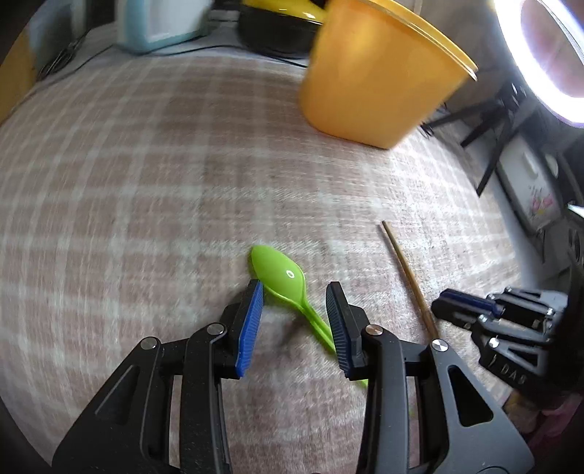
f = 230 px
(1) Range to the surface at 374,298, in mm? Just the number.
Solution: 146
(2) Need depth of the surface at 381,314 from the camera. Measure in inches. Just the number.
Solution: 5.6
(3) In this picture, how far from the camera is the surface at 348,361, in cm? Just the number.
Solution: 6.4
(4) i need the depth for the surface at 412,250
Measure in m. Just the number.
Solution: 0.175
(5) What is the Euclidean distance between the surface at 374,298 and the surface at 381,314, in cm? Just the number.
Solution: 1.3
